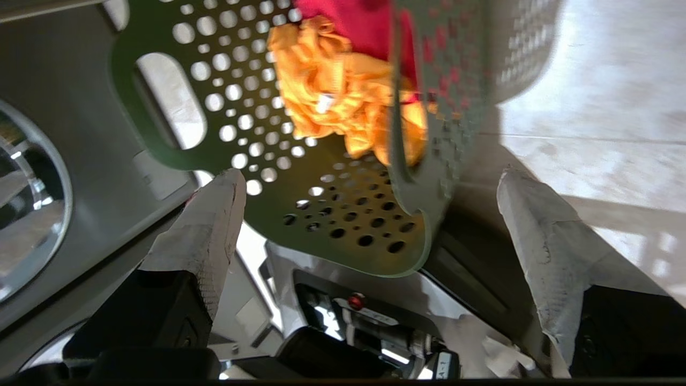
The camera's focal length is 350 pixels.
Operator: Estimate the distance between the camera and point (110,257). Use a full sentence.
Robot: From the viewpoint of this photo, point (110,257) is 1.112 meters away.
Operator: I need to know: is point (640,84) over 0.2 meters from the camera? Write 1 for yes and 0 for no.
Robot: 1
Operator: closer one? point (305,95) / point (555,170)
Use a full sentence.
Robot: Measured from the camera, the closer of point (305,95) and point (555,170) is point (305,95).
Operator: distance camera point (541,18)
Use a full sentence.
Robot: The distance from the camera to point (541,18) comes out to 0.412 meters.
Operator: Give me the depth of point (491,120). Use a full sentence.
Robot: The estimated depth of point (491,120) from the camera is 0.514 meters.
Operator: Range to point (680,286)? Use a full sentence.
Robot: The camera is separated from point (680,286) by 0.500 meters.
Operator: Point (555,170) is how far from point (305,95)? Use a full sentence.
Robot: Measured point to point, point (305,95) and point (555,170) are 0.381 meters apart.
